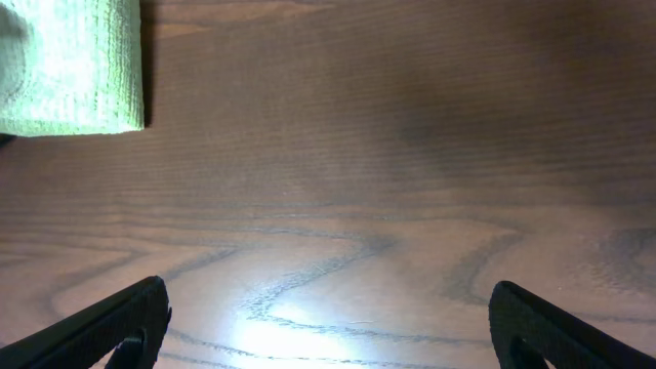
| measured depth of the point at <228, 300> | 0.248 m. |
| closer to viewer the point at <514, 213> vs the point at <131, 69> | The point at <514, 213>. |
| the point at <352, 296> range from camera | 0.231 m. |
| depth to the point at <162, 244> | 0.263 m. |
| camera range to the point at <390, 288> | 0.227 m. |
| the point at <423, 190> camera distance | 0.229 m. |
